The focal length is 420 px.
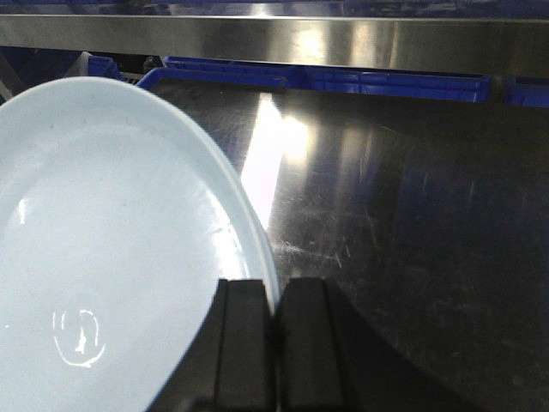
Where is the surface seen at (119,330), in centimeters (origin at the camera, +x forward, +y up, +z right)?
(16.2, -5.2, -5.8)

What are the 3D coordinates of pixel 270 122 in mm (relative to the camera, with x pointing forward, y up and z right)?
(523, 86, -4)

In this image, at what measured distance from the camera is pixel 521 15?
0.383 m

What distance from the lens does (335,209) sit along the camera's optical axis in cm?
40.7

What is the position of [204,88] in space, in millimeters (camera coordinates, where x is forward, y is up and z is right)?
(610, 148, -99)

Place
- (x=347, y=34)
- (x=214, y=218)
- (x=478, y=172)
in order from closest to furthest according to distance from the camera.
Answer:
1. (x=214, y=218)
2. (x=478, y=172)
3. (x=347, y=34)

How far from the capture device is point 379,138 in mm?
462

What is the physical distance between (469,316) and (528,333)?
3.8 centimetres

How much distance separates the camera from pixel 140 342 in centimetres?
15.6

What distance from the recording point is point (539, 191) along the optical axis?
1.225ft

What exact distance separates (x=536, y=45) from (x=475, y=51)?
5.1cm

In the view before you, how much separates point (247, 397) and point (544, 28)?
42.4 centimetres

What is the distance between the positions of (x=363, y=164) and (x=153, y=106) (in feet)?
1.049

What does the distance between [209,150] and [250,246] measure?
0.117ft

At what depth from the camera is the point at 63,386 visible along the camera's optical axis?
16.3 cm

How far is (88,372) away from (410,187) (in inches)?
12.83

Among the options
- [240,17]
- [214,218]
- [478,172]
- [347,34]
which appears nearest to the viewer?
[214,218]

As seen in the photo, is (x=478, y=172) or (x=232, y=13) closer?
(x=478, y=172)

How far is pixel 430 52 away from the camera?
43.3cm

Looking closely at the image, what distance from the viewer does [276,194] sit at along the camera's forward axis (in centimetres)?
43.7

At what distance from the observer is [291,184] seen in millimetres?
442

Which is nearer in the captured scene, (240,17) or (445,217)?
(445,217)
